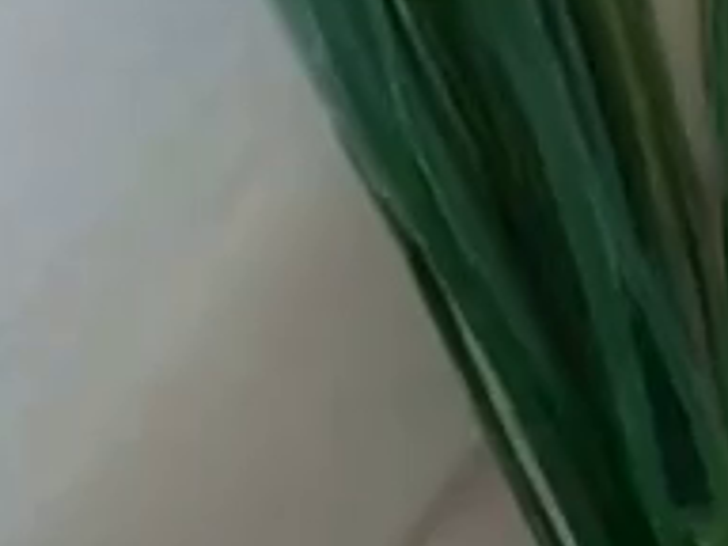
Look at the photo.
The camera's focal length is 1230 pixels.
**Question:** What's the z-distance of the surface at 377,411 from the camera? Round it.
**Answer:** Maybe 13 cm.

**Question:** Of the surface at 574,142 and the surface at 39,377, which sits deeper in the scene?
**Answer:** The surface at 39,377, by depth.

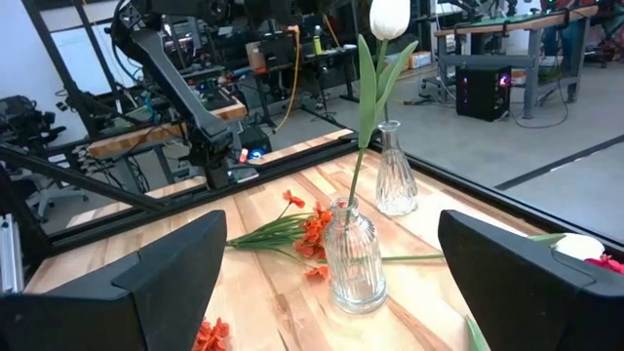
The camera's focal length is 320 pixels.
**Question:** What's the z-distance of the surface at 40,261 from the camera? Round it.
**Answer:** Maybe 59 cm.

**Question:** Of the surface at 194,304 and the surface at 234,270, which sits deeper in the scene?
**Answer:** The surface at 234,270, by depth.

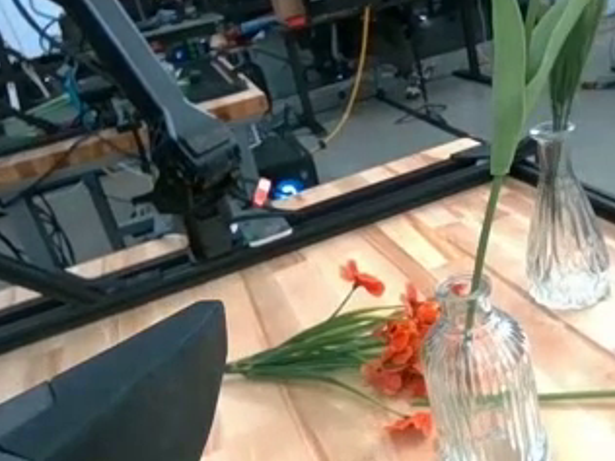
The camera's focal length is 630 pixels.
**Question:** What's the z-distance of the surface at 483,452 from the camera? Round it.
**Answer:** Maybe 34 cm.

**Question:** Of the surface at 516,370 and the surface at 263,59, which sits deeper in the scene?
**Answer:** The surface at 263,59, by depth.

